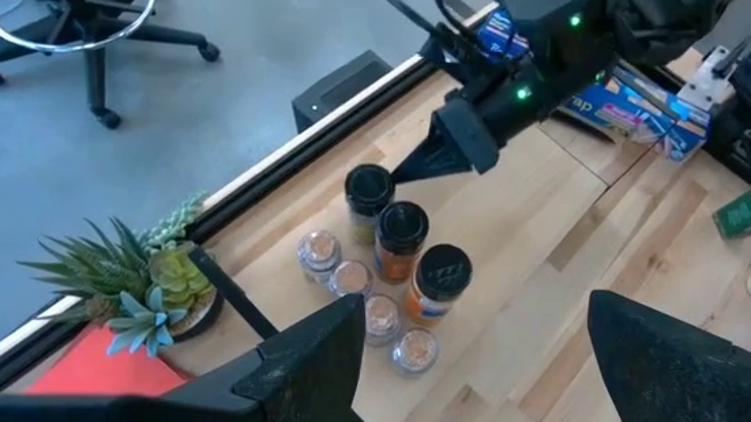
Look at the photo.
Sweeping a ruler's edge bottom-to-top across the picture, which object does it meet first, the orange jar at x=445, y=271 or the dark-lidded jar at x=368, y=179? the orange jar
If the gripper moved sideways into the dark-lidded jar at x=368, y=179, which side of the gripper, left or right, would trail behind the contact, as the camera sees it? right
